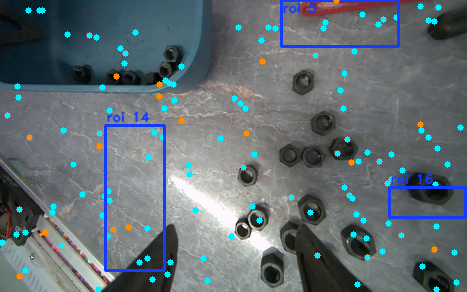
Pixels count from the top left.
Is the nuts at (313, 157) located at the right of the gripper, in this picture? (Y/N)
Y.
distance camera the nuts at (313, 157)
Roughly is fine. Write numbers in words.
Seventeen centimetres.
